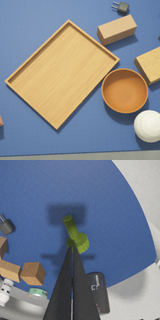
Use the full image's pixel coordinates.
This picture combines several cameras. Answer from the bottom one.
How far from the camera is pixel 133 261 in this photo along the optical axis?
254mm

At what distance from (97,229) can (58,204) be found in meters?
0.08

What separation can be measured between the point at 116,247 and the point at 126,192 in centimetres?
12.3

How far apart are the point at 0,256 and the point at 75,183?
0.21 m

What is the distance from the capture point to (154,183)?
0.70m

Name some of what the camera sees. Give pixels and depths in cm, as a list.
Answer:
- cube (33, 273): 20.1 cm
- bolt (75, 235): 15.1 cm
- charger (5, 225): 13.6 cm
- can (99, 292): 21.8 cm

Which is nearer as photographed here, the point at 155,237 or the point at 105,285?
the point at 105,285

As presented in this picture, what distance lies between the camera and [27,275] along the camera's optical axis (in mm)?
198

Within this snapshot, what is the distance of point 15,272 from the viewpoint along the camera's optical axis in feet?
0.72

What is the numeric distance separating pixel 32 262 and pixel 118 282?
31.4cm

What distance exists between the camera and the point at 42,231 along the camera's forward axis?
17.1 centimetres

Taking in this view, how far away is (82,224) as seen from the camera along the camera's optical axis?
0.17 m

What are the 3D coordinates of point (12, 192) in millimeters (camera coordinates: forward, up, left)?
(117, 79, 107)

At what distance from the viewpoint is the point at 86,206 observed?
14.7cm

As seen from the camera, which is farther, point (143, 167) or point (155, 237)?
point (143, 167)

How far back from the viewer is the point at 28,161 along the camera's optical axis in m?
0.09

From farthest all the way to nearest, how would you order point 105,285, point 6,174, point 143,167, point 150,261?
point 143,167 → point 150,261 → point 105,285 → point 6,174

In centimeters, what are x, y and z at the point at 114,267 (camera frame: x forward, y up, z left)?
(26.2, -7.8, -10.2)
